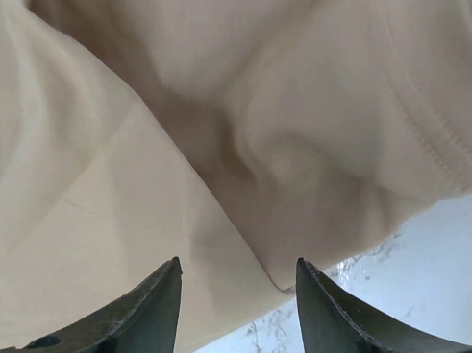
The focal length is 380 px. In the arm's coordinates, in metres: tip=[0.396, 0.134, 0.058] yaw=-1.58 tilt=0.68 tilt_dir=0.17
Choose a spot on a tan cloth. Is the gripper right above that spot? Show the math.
Tan cloth: at (326, 111)
Spot straight below the gripper: (247, 248)
Offset right in the image: about 0.033 m
Offset up in the image: about 0.061 m
Image right, in the arm's axes = (cos(yaw), sin(yaw)) = (cos(-1.58), sin(-1.58)) = (-0.009, -1.000)
Image up, in the arm's axes = (-sin(yaw), cos(yaw)) = (1.000, -0.009)
Move = offset right * image right + offset up * image up = 0.033 * (-0.009, -1.000) + 0.061 * (1.000, -0.009) = (0.061, -0.034) m
Target = tip + move = (0.396, 0.134) + (0.061, -0.034) = (0.457, 0.100) m
Length of the move = sqrt(0.061^2 + (-0.034)^2) = 0.070 m
Lined up (within 0.02 m)? 0.070 >= 0.02, so no
